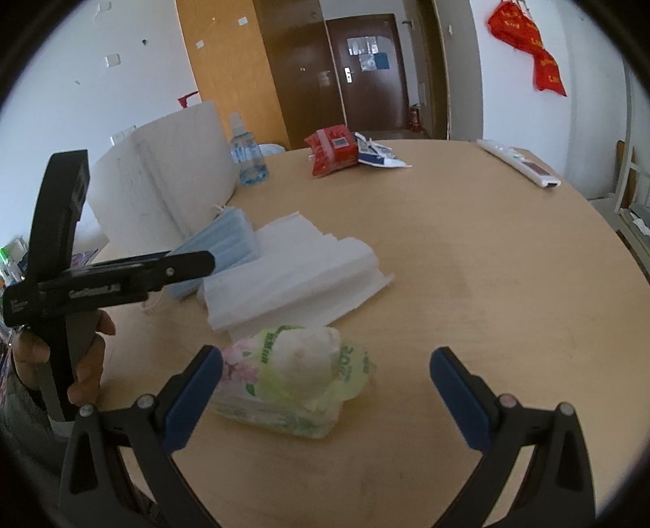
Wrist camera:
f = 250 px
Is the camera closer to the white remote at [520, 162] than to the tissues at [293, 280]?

no

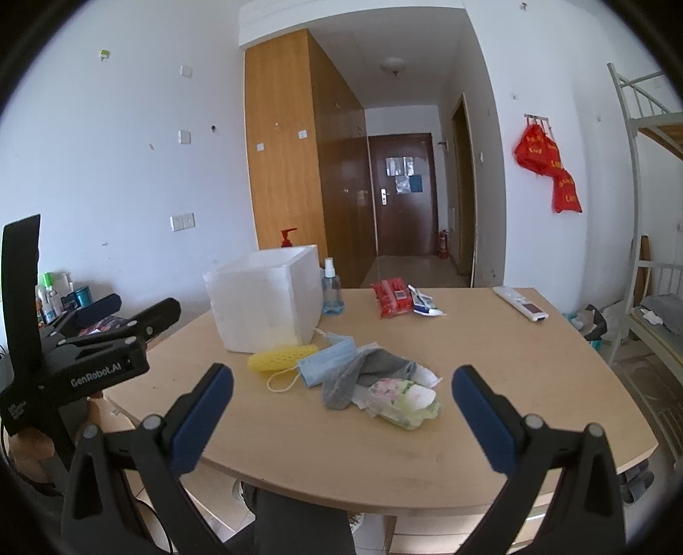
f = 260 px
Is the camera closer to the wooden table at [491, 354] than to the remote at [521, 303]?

yes

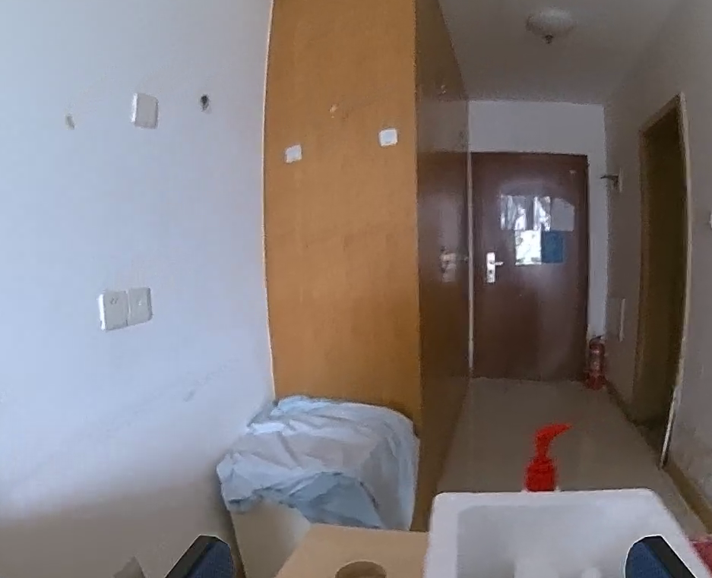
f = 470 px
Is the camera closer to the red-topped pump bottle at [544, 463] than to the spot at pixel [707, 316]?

yes

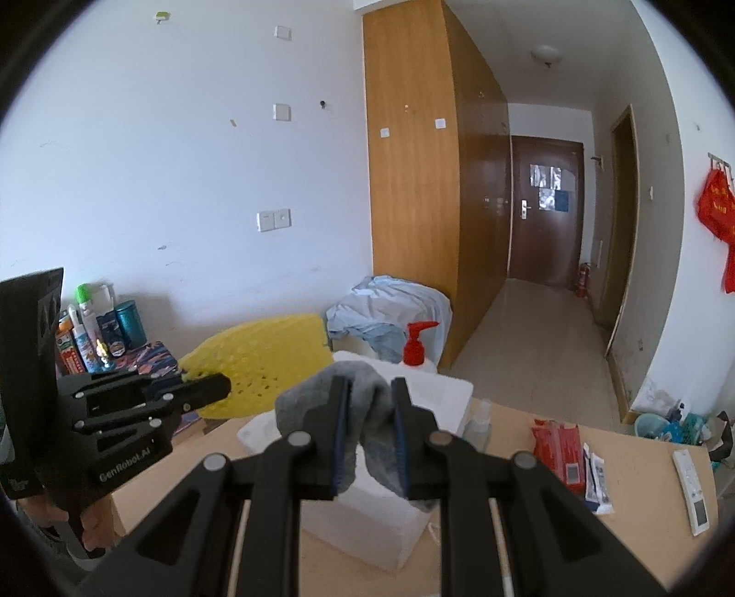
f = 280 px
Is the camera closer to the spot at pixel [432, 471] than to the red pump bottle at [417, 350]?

yes

